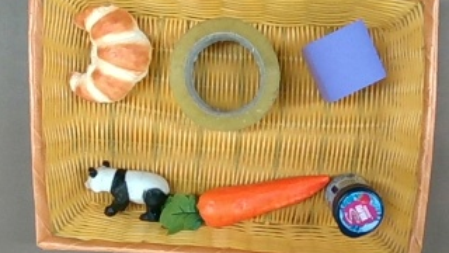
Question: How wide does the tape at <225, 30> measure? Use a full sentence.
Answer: Width-wise, the tape at <225, 30> comes in at 109 mm.

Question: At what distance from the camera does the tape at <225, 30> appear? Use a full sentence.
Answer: The depth of the tape at <225, 30> is 535 mm.

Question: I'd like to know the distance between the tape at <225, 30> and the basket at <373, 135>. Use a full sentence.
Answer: A string stretched from the tape at <225, 30> to the basket at <373, 135> would measure 196 mm.

